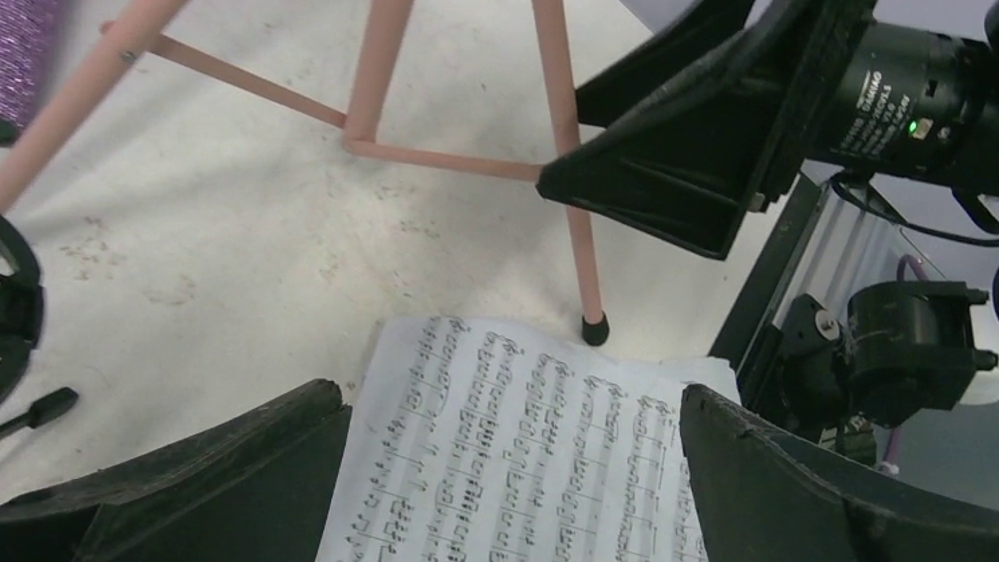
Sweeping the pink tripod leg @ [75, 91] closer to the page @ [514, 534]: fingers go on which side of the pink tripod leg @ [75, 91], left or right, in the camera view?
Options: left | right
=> left
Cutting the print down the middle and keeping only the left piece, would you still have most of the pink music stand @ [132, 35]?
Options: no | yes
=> yes
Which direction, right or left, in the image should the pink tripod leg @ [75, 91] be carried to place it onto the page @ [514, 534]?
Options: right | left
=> right
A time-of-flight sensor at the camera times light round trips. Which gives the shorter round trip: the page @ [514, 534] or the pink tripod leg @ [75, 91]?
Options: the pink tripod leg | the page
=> the pink tripod leg
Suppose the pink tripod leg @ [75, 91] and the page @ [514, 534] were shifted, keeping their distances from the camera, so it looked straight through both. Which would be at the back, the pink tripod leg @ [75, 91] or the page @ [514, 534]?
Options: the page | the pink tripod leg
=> the page
